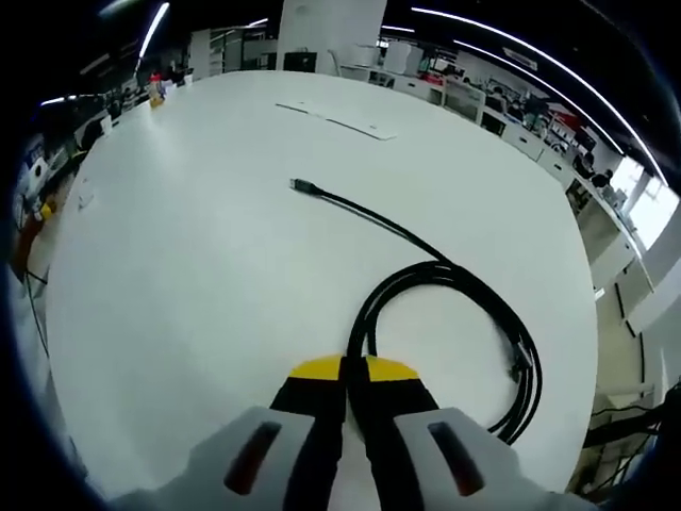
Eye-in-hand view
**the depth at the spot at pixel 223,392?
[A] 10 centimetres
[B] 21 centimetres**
A

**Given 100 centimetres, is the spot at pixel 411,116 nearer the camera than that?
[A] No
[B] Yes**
B

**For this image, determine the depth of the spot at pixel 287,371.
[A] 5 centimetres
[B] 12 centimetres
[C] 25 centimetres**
B

